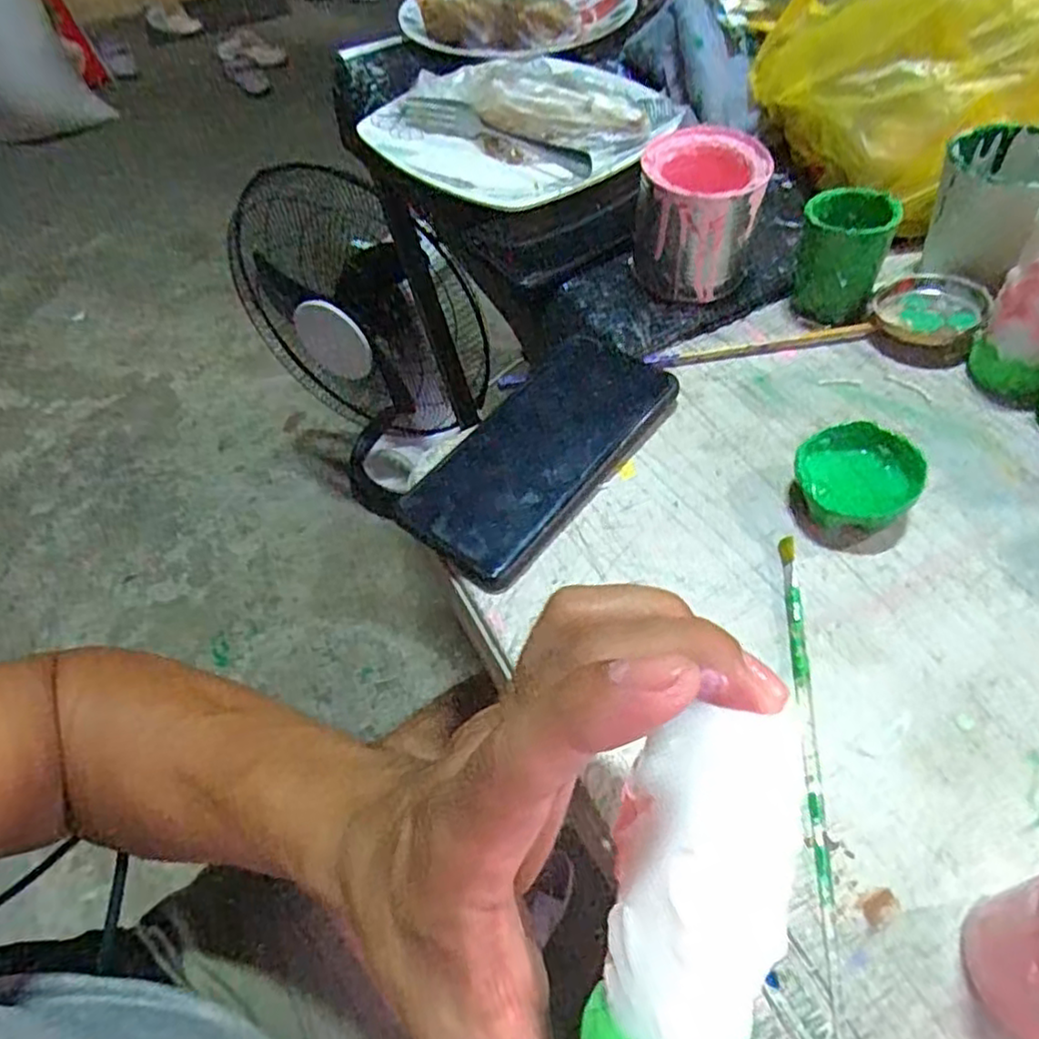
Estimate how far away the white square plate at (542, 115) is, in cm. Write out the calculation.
Edges: (356, 134), (685, 115)
True size across the line of sight ≈ 24.8 cm
Size in pixels = √((685 − 356)² + (134 − 115)²) = 330 px
Focal length ≈ 690 px
Depth = focal length × true size ÷ size in pixels = 690 × 24.8 ÷ 330 = 51.9 cm
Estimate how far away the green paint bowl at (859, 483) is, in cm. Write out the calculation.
Edges: (793, 477), (927, 477)
True size across the line of sight ≈ 6.4 cm
Size in pixels = 927 − 793 = 134 px
Depth = focal length × true size ÷ size in pixels = 690 × 6.4 ÷ 134 = 33.0 cm
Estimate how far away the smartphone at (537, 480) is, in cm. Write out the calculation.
Edges: (441, 557), (638, 361)
True size across the line of sight ≈ 15.0 cm
Size in pixels = √((638 − 441)² + (557 − 361)²) = 278 px
Depth = focal length × true size ÷ size in pixels = 690 × 15.0 ÷ 278 = 37.2 cm
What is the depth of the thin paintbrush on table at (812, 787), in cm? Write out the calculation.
Edges: (787, 538), (841, 1036)
True size across the line of sight ≈ 19.9 cm
Size in pixels = √((841 − 787)² + (1036 − 538)²) = 501 px
Depth = focal length × true size ÷ size in pixels = 690 × 19.9 ÷ 501 = 27.4 cm
